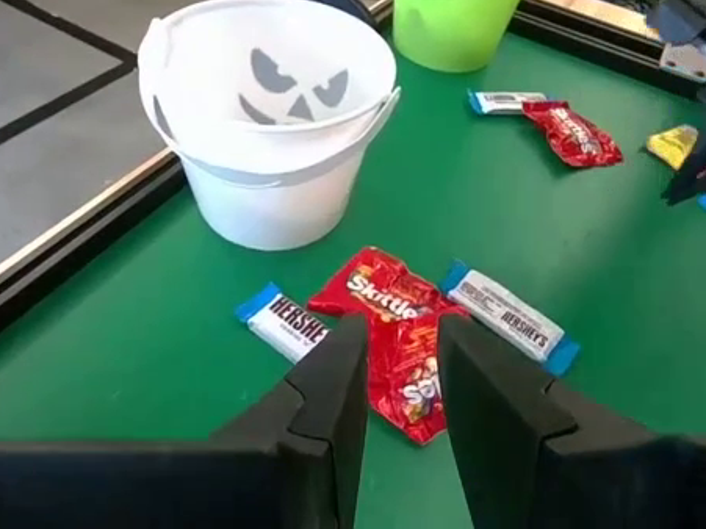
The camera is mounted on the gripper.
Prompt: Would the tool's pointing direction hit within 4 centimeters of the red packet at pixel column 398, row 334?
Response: Nope

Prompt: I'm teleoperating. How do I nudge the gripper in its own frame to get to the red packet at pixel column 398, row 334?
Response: Right: 1.1 centimeters, then down: 9.4 centimeters, then forward: 17.1 centimeters

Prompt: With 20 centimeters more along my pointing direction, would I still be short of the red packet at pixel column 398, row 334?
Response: Nope

